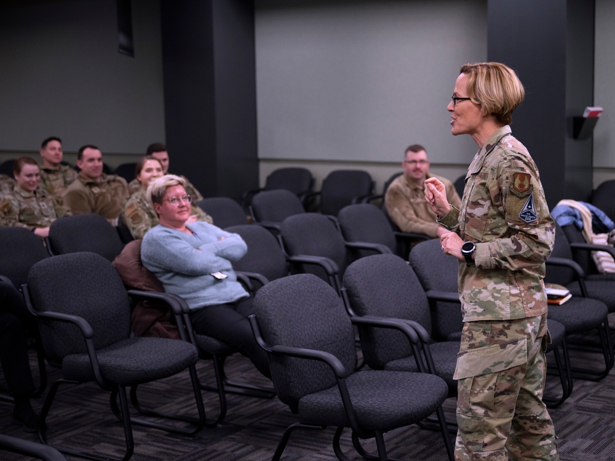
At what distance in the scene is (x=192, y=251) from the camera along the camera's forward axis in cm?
358

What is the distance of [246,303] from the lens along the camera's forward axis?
12.3 feet

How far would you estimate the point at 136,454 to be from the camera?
317 cm

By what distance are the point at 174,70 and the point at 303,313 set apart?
4.96 m

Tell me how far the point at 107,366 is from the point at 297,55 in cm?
504

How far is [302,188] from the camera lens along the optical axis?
7414mm

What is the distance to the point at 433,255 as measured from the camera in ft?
12.1

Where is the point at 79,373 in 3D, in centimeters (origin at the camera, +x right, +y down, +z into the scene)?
(-93, 58, 310)

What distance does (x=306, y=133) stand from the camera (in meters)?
7.56

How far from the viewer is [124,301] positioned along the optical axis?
3.41 m

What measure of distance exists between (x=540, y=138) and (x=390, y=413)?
3733 mm

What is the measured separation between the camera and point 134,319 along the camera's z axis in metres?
3.63

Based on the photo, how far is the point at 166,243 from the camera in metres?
3.54

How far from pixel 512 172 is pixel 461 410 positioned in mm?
715

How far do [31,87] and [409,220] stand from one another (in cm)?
598

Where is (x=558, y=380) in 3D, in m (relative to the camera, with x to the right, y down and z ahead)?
(1.32, 0.79, 4.00)

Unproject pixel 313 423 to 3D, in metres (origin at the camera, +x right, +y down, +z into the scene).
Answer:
(0.02, 0.68, 2.67)

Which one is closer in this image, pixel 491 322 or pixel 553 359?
pixel 491 322

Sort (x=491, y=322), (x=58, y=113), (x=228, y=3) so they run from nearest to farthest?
(x=491, y=322), (x=228, y=3), (x=58, y=113)

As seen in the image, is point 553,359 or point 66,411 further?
point 553,359

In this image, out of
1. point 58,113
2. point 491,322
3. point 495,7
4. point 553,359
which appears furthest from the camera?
point 58,113

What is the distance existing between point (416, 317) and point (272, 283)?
751mm
